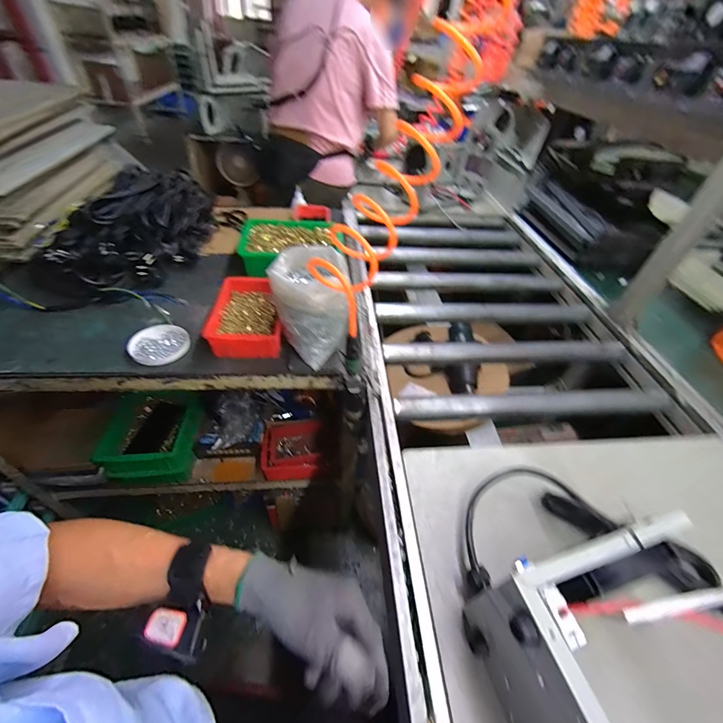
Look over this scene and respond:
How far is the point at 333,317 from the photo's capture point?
0.62 m

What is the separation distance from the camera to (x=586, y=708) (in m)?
0.24

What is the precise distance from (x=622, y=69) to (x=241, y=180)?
186.9 centimetres

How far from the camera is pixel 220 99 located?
5.612ft

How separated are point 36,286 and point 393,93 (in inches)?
47.34

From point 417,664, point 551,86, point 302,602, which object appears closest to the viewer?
point 302,602

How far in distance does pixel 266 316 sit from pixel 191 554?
1.590 ft

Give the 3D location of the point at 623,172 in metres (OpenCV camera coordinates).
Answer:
(0.995, -0.720, 1.282)

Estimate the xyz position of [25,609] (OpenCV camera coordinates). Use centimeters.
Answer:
(-28.1, 20.7, 28.2)

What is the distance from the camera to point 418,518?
477 mm

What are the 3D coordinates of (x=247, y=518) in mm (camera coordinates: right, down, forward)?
(-386, 530, 1141)

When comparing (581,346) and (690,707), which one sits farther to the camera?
(581,346)

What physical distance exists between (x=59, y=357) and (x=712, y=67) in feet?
4.32

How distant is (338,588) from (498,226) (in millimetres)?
1405

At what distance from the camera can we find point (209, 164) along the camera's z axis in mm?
1933

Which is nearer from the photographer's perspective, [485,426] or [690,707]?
[690,707]

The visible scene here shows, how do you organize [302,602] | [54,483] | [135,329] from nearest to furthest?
[302,602], [135,329], [54,483]

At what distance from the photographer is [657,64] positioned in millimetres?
742

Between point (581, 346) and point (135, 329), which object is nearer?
point (135, 329)

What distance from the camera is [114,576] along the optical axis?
32.6cm

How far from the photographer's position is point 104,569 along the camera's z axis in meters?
0.32

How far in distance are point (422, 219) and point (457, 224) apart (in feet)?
0.49

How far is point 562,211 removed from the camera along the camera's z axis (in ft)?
3.87
